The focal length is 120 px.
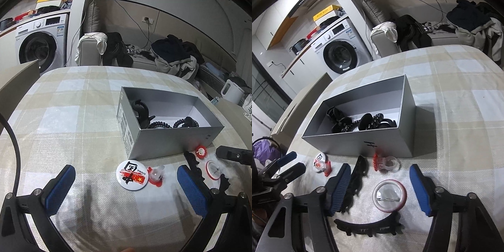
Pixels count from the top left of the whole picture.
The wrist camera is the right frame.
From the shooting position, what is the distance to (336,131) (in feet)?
0.74

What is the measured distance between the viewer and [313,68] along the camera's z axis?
1472 millimetres

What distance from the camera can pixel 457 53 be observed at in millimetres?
265

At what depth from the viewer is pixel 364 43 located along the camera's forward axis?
1097 millimetres

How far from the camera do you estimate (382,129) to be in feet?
0.37

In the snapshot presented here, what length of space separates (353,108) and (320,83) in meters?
0.47

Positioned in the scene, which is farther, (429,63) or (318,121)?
(429,63)

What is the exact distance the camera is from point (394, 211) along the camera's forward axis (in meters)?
0.11

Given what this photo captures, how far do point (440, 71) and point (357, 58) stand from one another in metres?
1.18

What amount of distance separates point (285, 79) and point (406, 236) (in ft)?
8.82

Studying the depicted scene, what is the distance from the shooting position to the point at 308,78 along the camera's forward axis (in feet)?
5.41

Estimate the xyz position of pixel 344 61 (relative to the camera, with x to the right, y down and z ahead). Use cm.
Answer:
(-42.1, -81.2, 131.1)

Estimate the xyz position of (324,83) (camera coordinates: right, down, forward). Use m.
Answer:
(-0.302, -0.246, 0.602)

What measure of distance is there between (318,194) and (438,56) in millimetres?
415

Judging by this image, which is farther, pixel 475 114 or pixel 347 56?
pixel 347 56

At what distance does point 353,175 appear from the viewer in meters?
0.16

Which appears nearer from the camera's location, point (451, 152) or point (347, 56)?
point (451, 152)
